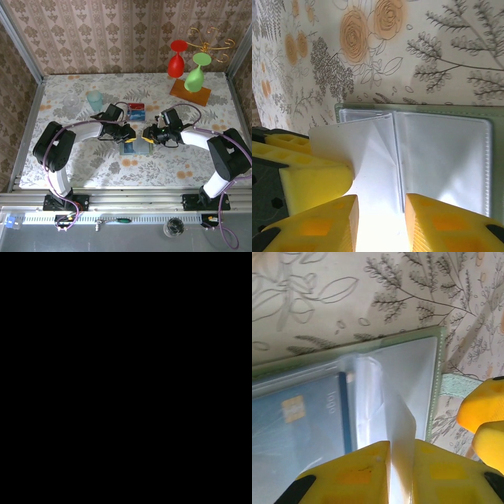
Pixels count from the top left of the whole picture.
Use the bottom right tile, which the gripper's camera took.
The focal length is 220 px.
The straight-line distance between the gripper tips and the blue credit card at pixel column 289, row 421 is 4.9 cm.
